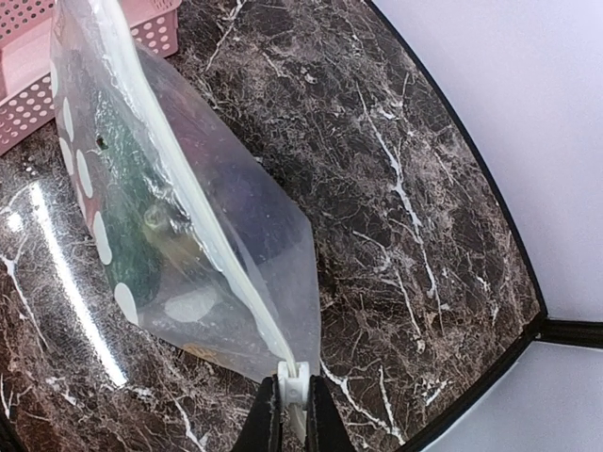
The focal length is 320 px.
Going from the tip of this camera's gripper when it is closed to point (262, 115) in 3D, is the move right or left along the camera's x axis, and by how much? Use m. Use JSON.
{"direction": "left", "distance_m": 0.034}

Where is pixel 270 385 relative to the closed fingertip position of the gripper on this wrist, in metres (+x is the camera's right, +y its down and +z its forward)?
(-0.007, -0.007, -0.010)

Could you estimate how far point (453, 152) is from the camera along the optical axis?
0.39 metres

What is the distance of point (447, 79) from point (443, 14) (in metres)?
0.10

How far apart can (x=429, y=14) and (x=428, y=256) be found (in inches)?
13.43

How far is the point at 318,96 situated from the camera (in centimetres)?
36.6

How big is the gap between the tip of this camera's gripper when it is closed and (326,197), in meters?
0.27

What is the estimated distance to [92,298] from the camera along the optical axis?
0.28 meters

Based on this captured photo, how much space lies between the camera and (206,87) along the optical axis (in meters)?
0.34

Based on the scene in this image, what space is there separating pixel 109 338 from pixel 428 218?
1.252 feet

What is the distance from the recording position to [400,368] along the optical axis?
33.3cm

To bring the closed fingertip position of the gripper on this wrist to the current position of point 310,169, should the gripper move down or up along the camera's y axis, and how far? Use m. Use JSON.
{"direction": "up", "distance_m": 0.114}

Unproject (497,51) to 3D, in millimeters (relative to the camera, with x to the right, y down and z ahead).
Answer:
(259, -221, 309)

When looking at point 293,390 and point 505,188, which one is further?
point 505,188

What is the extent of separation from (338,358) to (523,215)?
1.118 feet

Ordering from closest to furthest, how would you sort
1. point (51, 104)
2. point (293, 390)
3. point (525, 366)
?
1. point (293, 390)
2. point (51, 104)
3. point (525, 366)

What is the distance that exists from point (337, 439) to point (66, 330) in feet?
1.08

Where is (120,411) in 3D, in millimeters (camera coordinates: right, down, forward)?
(-181, 194, 268)

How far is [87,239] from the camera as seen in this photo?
11.45 inches

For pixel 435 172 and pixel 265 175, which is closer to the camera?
pixel 265 175

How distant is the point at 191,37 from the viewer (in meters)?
0.35

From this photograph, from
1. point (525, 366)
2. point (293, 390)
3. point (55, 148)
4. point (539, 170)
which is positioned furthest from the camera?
point (525, 366)

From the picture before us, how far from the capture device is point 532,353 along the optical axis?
394 millimetres

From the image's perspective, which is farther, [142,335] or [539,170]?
[539,170]

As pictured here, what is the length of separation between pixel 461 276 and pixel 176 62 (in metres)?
0.44

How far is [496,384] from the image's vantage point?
375 millimetres

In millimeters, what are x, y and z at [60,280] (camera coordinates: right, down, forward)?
(-245, 56, 277)
